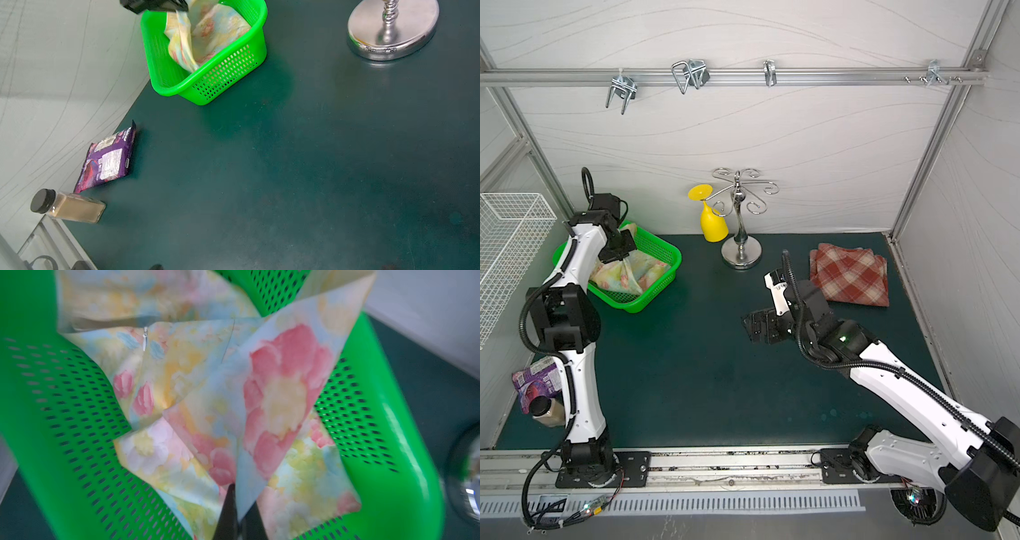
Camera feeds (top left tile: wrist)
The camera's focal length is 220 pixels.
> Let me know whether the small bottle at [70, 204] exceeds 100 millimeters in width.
No
